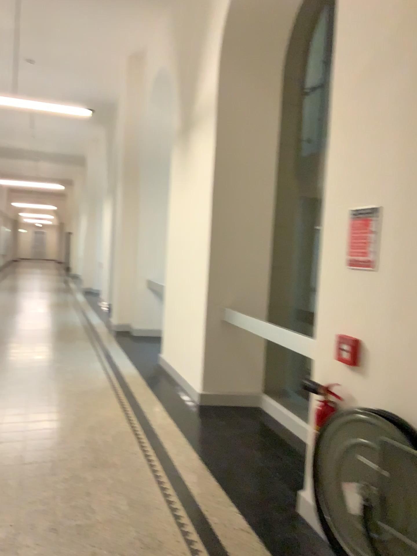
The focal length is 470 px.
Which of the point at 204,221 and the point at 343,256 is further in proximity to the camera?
the point at 204,221

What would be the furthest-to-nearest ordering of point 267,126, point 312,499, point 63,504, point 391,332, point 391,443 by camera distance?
point 267,126, point 63,504, point 312,499, point 391,332, point 391,443

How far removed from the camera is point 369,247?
2.25m

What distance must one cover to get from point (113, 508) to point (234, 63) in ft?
12.5

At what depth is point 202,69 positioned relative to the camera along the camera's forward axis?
182 inches

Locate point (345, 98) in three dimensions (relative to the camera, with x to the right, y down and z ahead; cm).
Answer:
(71, -93, 242)

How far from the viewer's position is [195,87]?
4.74m

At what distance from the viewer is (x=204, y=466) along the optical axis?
10.5ft

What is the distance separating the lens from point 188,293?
16.2ft

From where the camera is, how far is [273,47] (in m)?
4.30

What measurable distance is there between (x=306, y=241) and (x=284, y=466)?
235cm

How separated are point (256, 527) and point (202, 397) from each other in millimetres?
2094

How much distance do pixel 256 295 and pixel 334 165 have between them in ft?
6.94

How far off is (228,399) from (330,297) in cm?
236

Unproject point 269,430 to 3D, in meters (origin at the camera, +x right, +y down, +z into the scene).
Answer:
(0.51, 1.30, 3.93)

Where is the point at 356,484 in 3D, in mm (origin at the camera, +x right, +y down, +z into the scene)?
(633, 896, 2006)

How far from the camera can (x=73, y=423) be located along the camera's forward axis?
3885 millimetres

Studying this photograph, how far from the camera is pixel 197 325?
4.65m

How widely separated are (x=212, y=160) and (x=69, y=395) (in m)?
2.67

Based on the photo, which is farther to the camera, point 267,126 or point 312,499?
point 267,126

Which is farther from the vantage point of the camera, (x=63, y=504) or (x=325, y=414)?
(x=63, y=504)

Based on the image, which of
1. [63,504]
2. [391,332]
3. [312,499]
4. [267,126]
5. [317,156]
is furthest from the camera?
[317,156]

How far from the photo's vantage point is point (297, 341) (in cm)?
320
